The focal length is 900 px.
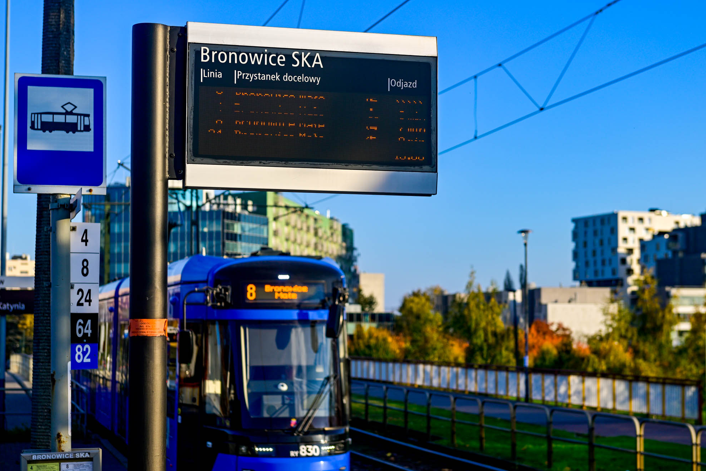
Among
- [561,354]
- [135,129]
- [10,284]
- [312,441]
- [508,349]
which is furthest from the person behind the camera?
[508,349]

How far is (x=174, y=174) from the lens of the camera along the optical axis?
517 cm

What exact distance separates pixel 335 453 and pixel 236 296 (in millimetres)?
2444

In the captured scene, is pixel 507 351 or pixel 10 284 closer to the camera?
pixel 10 284

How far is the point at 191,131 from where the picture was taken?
5221 mm

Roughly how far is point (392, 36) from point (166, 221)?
1856mm

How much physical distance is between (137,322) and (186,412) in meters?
7.68

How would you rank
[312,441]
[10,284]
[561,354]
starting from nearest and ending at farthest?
[312,441] < [10,284] < [561,354]

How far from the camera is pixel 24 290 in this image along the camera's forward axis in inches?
785

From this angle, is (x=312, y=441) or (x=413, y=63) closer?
(x=413, y=63)

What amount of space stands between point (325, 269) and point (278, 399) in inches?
77.5

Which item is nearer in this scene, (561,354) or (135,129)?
(135,129)

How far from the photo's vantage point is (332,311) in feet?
39.9

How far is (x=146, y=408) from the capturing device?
15.6ft

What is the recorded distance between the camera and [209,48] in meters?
5.27

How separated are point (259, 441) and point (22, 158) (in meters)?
6.55

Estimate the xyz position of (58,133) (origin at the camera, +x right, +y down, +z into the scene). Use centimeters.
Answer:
(-190, -66, 585)

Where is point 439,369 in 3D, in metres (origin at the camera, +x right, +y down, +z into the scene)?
(3.76, 5.83, 39.04)

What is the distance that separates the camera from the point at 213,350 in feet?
39.1

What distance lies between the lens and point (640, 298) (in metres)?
54.0

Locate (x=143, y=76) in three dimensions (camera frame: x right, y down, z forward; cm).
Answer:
(-115, -87, 496)

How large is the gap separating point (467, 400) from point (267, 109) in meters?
27.0

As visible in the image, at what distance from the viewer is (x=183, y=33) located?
5.21 m
